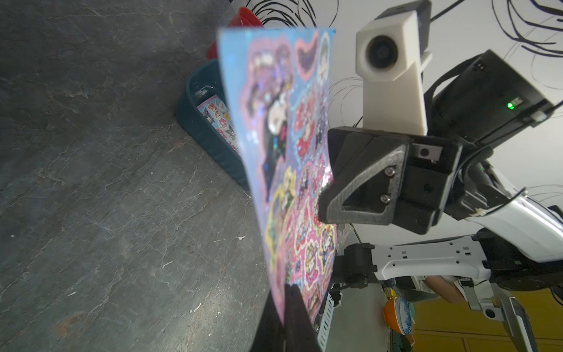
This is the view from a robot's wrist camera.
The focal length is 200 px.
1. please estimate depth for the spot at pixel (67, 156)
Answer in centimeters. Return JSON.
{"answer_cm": 23.6}
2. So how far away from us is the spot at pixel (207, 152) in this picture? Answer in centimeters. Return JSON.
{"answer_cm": 38.9}
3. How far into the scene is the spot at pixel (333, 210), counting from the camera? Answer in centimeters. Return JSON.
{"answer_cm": 13.0}
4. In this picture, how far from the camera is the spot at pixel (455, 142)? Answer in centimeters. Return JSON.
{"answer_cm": 14.4}
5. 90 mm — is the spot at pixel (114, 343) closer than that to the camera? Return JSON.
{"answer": false}
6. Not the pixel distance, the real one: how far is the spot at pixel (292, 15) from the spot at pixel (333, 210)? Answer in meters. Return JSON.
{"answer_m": 0.675}
